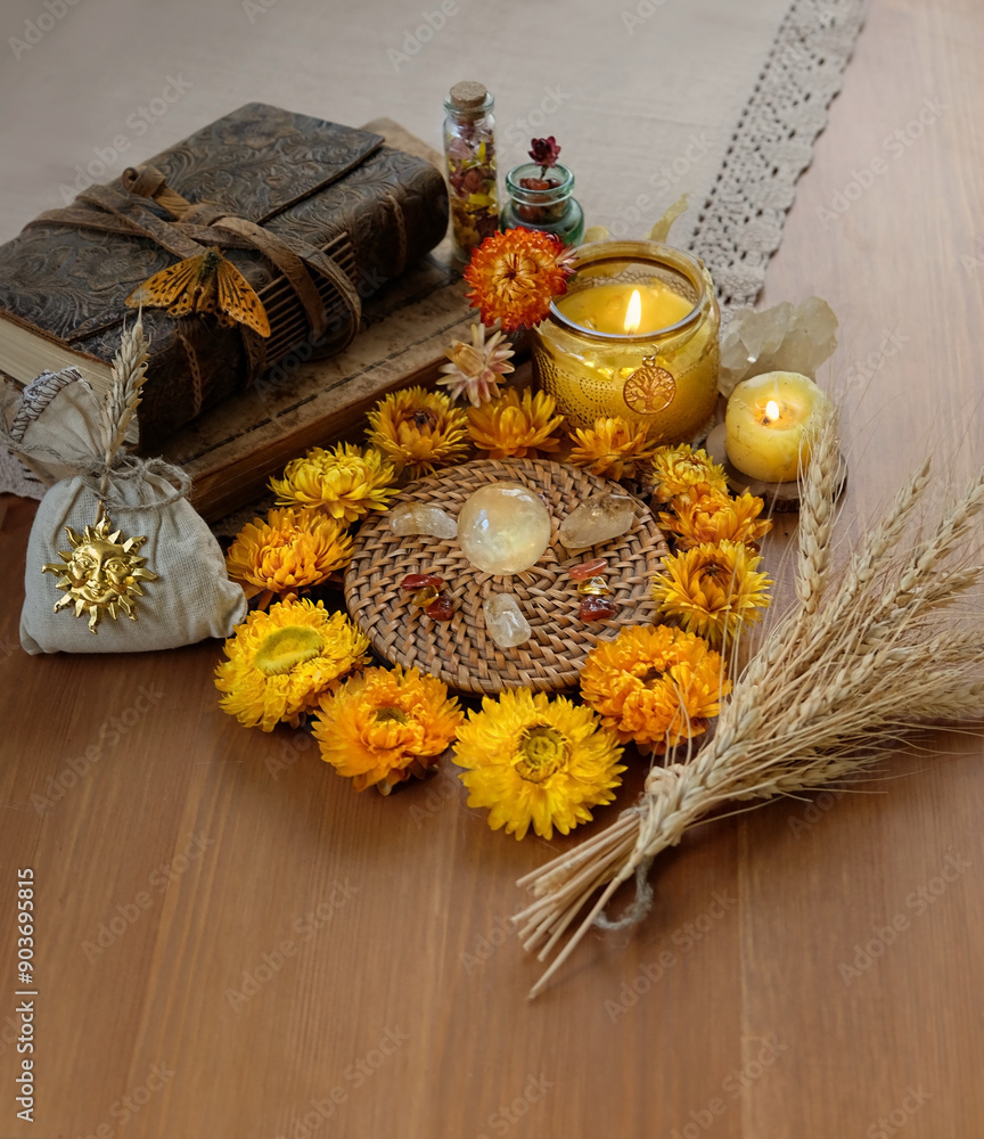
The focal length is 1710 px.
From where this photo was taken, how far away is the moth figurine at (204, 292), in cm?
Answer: 67.7 centimetres
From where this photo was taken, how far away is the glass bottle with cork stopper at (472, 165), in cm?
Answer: 74.9 centimetres
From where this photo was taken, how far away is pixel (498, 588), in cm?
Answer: 65.2 centimetres
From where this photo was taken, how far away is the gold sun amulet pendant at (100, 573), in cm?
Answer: 64.4 centimetres
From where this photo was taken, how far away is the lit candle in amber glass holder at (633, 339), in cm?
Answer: 66.9 centimetres
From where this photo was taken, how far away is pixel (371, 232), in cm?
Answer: 73.1 centimetres
